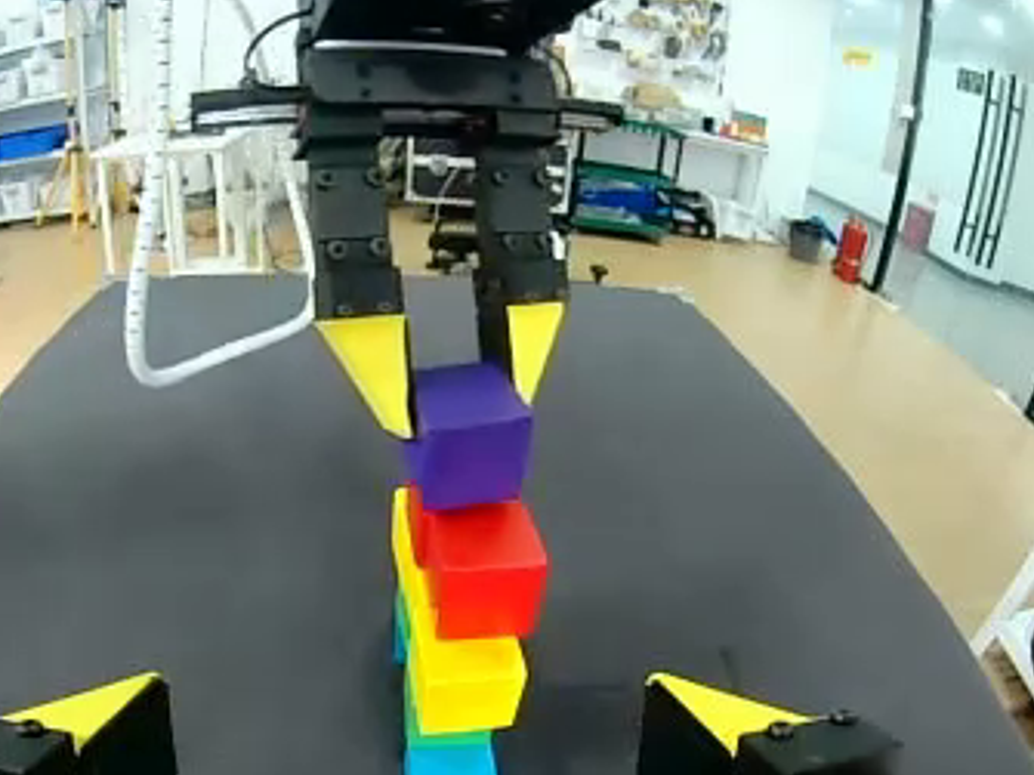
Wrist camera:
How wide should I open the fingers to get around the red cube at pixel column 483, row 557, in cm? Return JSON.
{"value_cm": 3.5}
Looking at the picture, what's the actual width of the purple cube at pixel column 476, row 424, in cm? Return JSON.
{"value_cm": 3.2}
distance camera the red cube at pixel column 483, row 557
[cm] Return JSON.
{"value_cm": 18.1}
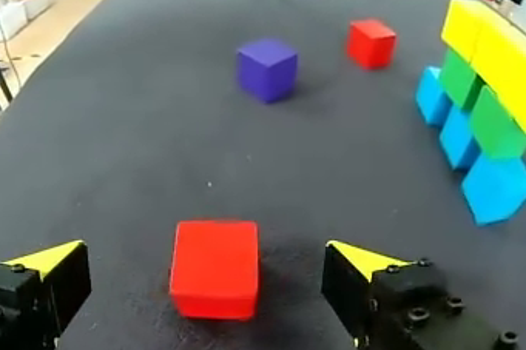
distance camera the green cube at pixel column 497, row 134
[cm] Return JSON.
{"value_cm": 12.2}
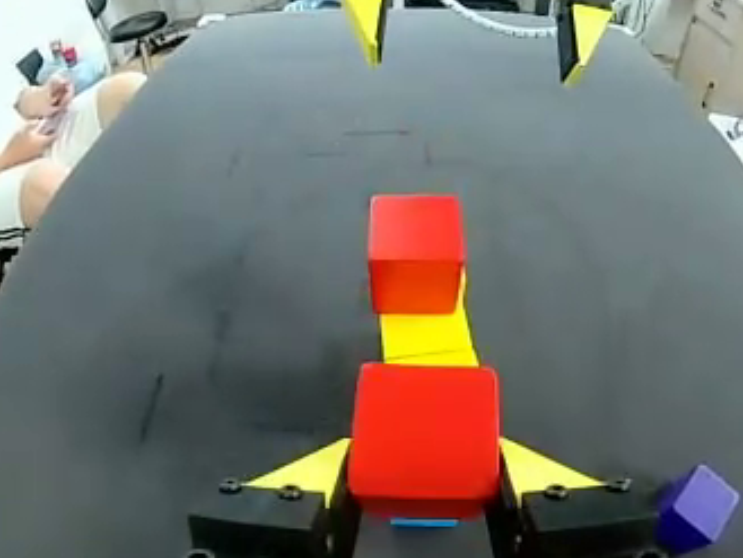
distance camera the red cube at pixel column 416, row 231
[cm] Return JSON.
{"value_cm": 15.5}
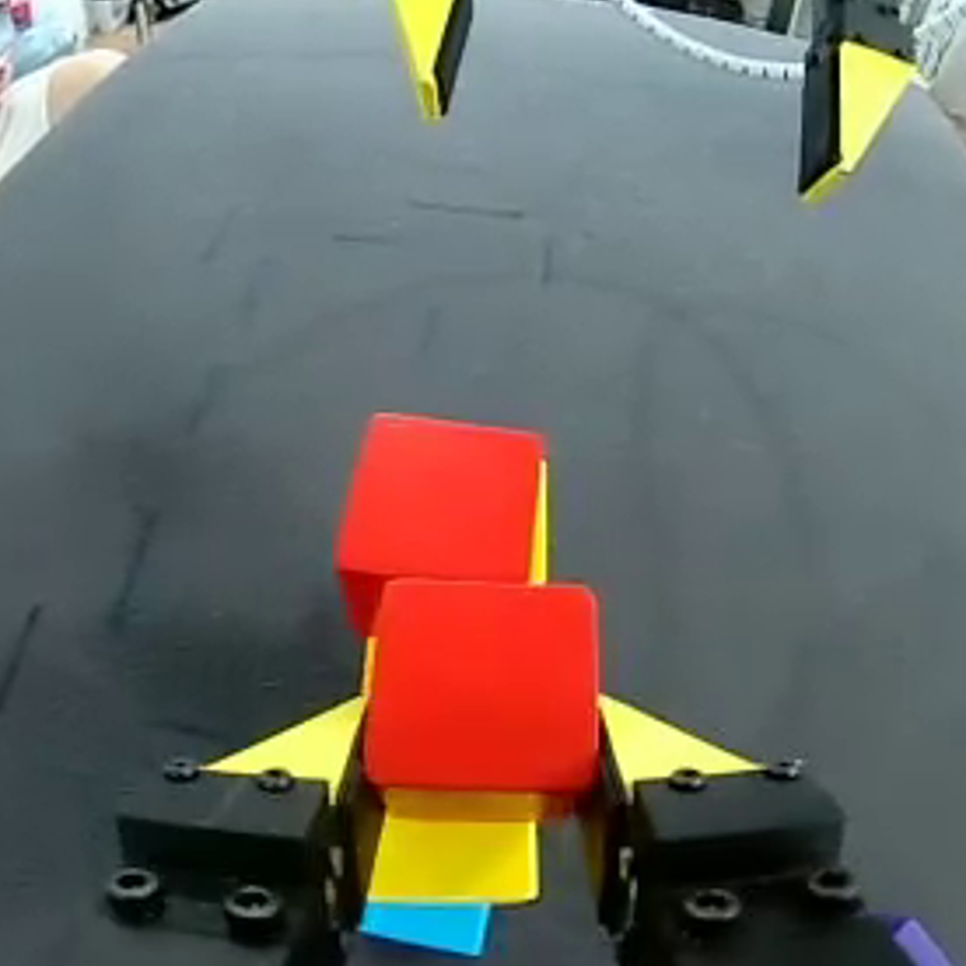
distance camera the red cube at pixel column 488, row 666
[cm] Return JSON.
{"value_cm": 9.5}
